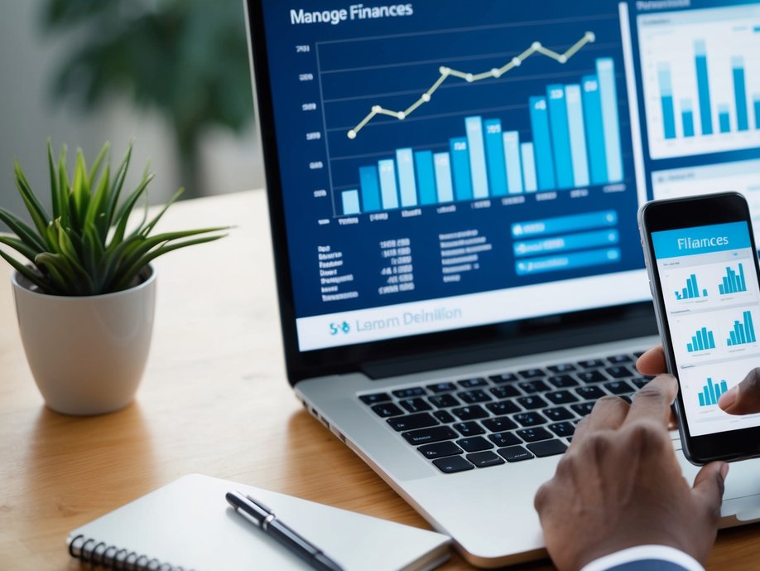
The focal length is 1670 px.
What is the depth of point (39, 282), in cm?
89.6
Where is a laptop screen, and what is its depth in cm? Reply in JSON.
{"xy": [536, 133], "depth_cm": 97.2}
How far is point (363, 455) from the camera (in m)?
0.86
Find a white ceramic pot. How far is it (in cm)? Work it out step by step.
Location: (86, 345)
Edge pixels: (23, 345), (148, 345)
Apparent size = 148 - 23 = 125 px
Real size: about 6.8 cm
Depth = focal length * real size / apparent size = 1670 * 6.8 / 125 = 90.8 cm
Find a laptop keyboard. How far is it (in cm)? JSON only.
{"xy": [536, 408], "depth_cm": 90.1}
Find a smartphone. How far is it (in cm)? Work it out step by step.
Location: (712, 321)
Edge pixels: (690, 198), (736, 458)
Apparent size = sqrt((736 - 690)^2 + (458 - 198)^2) = 264 px
Real size: about 13.2 cm
Depth = focal length * real size / apparent size = 1670 * 13.2 / 264 = 83.5 cm
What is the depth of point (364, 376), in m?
0.94
